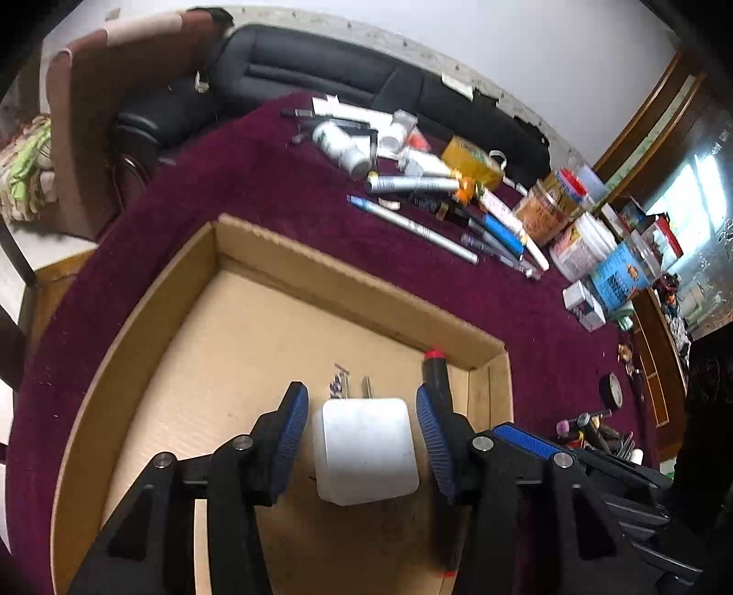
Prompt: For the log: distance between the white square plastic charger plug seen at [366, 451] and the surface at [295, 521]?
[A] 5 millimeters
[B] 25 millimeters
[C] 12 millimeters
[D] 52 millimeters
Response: D

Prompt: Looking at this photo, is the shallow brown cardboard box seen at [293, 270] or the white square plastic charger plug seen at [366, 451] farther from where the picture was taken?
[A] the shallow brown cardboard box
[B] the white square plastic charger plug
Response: A

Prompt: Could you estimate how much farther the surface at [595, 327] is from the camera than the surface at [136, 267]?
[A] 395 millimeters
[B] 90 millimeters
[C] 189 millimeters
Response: C

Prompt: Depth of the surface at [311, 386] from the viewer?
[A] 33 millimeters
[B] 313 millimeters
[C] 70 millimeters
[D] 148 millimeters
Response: D

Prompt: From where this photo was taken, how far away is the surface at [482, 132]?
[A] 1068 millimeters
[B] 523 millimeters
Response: A

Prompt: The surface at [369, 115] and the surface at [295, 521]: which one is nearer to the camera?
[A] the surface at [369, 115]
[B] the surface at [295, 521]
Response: B

